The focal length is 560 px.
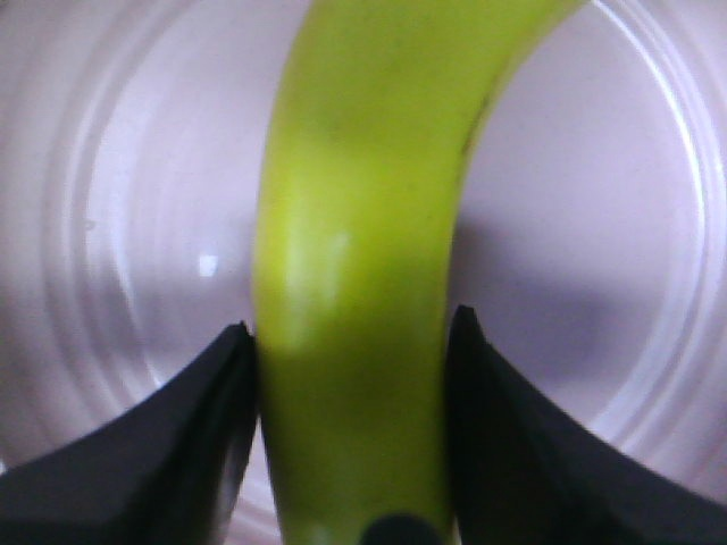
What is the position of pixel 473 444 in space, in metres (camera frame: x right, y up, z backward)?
(0.020, -0.036, -0.102)

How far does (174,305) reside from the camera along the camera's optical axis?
0.448 ft

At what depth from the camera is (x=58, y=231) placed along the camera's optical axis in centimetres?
12.7

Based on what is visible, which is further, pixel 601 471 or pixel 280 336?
pixel 280 336

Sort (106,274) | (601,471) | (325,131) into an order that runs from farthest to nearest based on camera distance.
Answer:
(106,274), (325,131), (601,471)

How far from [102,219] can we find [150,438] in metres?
0.073

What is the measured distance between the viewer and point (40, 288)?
0.126 m

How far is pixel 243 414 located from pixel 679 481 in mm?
108

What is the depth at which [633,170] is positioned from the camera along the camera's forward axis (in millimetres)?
136

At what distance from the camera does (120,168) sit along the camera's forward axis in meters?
0.130

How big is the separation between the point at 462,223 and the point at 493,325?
28 mm

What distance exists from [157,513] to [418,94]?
7.4 cm

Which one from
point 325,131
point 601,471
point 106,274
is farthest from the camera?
point 106,274

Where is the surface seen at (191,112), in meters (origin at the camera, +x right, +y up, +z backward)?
(-0.040, 0.031, -0.130)

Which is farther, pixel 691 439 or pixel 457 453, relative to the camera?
pixel 691 439

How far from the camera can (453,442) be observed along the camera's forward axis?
0.366 feet

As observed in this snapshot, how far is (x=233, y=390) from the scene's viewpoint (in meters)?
0.096

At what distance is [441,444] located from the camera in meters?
0.109

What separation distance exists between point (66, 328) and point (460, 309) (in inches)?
3.57

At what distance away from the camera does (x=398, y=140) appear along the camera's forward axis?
0.097 metres

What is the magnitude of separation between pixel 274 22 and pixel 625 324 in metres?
0.112

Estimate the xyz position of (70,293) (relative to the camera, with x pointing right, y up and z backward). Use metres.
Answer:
(-0.068, -0.011, -0.130)

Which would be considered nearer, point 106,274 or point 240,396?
point 240,396
